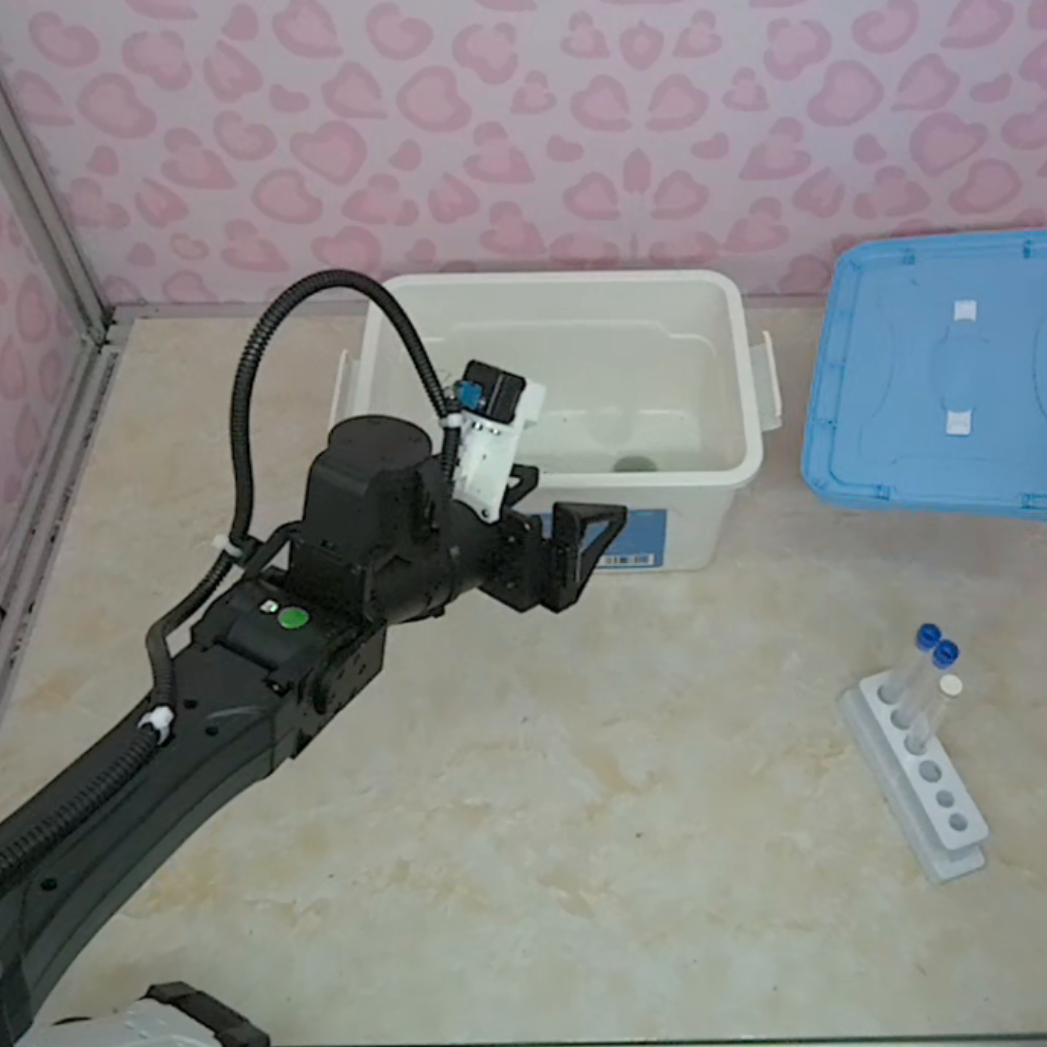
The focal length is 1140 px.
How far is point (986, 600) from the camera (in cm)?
101.1
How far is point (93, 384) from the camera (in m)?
1.200
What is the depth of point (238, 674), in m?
0.552
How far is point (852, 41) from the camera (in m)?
1.038
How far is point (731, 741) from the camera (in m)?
0.923
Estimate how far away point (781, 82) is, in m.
1.063
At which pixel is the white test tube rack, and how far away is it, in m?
(951, 836), 0.827 m
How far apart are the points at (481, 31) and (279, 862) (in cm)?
71.5
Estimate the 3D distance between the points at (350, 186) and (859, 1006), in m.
0.844
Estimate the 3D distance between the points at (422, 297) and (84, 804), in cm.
59.2
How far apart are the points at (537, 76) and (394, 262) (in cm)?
27.3
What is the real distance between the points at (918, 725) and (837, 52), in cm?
59.4
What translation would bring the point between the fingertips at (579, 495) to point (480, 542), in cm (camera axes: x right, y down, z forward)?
-6.0, 2.1, -9.7
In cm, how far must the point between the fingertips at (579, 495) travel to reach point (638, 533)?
17.3
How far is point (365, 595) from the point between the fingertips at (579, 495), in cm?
21.5
